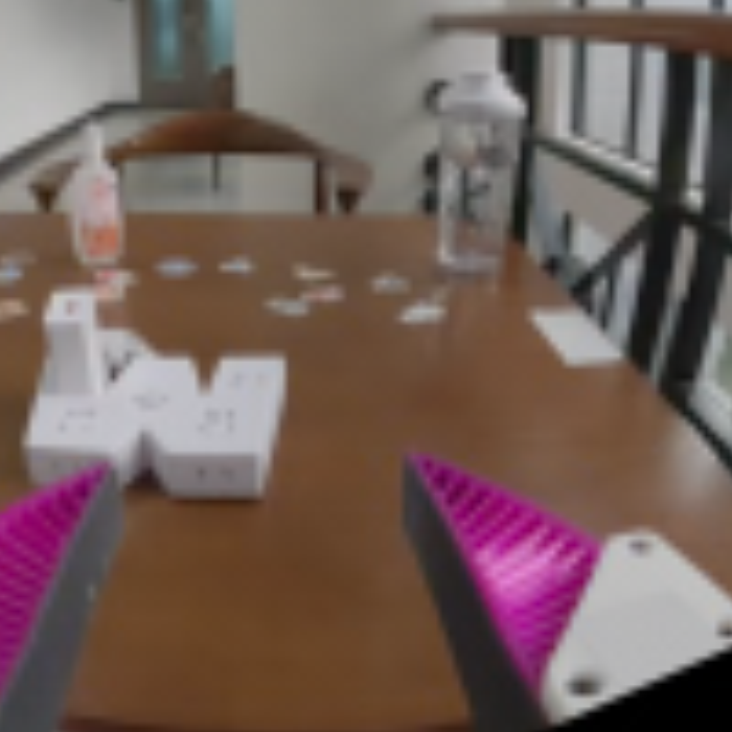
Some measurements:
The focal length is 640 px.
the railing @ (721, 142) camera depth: 0.546 m
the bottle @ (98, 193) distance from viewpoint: 0.585 m
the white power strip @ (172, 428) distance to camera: 0.343 m
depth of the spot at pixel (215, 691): 0.238 m
